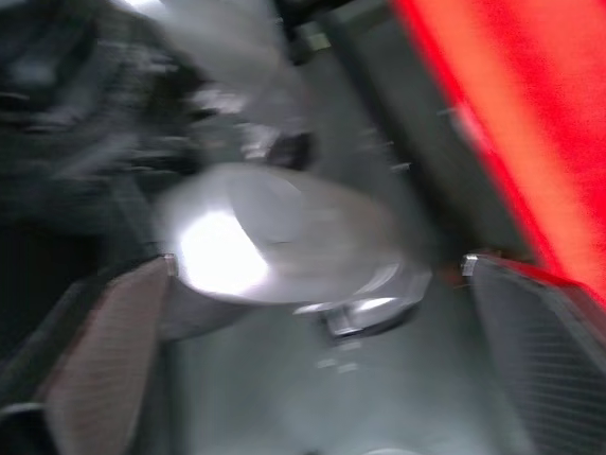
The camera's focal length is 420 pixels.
(1) How far is it from point (36, 350) over to point (549, 310) (centimeters)?
Solution: Approx. 8.6 cm
(2) Based on this photo, what's the distance between point (239, 235) and point (564, 369) (centimeters)?
Solution: Approx. 16.7 cm
(3) Estimate depth: point (566, 397). Use centimeters.
Solution: Approx. 7.0 cm
(4) Which one is more distant from the lens: point (564, 369) or point (239, 235)?
Solution: Point (239, 235)
(5) What distance is point (549, 310) from the camera at (centimeters)?
Solution: Approx. 7.3 cm
